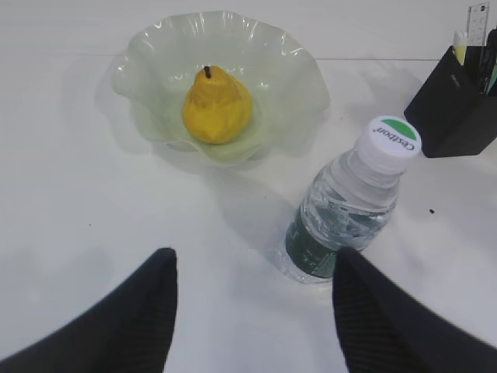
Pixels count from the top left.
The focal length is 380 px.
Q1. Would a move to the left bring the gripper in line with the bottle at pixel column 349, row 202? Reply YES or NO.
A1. NO.

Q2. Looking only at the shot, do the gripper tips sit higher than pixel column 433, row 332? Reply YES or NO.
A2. YES.

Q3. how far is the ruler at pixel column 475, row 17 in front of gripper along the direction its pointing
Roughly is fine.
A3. 32 centimeters.

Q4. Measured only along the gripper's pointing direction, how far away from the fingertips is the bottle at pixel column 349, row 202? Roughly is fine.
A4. 12 centimeters.

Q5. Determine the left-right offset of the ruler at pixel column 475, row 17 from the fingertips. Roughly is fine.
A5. 22 centimeters right.

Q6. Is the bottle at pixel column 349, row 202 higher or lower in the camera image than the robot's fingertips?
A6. Higher.

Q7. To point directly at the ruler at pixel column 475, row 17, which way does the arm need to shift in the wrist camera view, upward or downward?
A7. Up.

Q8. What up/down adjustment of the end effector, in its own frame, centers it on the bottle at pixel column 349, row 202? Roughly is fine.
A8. 3 centimeters down.

